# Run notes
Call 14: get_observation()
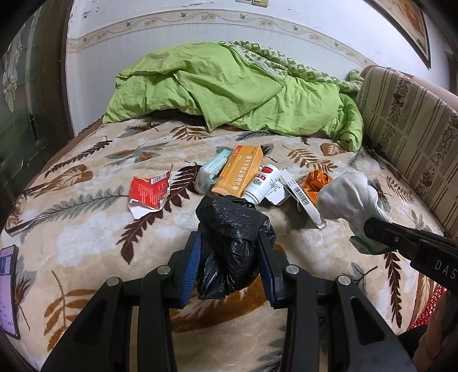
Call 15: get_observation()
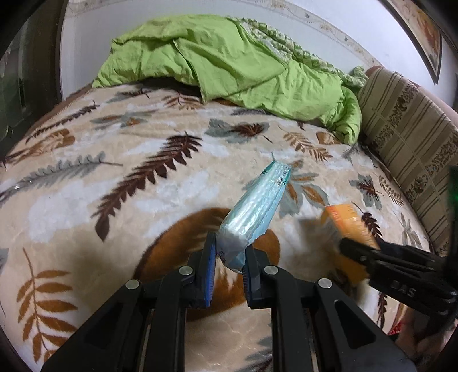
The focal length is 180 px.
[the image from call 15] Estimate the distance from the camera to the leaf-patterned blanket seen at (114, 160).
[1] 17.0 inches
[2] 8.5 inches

2

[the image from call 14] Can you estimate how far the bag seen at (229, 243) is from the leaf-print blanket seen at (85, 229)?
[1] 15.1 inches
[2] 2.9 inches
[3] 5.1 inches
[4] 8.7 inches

4

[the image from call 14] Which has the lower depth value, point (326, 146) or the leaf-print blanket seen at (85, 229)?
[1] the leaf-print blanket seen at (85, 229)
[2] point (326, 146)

1

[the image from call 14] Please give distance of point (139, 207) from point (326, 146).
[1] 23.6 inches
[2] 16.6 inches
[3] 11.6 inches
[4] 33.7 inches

1

